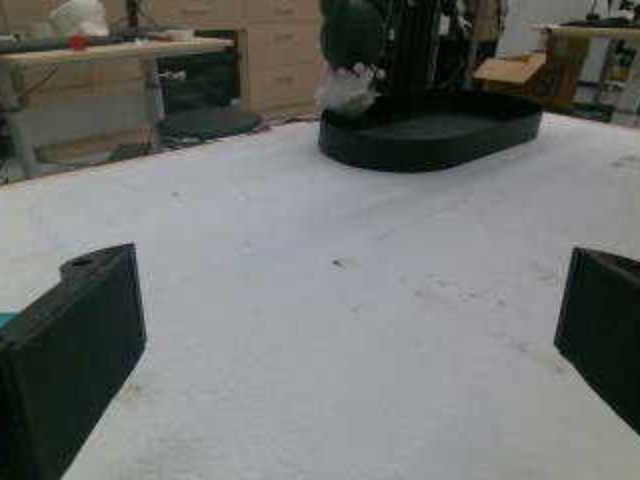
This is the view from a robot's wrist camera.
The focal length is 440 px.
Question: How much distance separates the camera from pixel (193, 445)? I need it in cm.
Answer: 14.8 centimeters.

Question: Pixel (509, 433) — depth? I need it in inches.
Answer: 6.2 inches.

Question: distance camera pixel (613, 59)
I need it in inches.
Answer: 122.3 inches.

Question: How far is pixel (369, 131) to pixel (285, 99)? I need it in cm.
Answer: 256.1 centimeters.

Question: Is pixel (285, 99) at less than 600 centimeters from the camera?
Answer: Yes.

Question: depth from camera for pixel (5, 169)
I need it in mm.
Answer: 2059 millimeters.

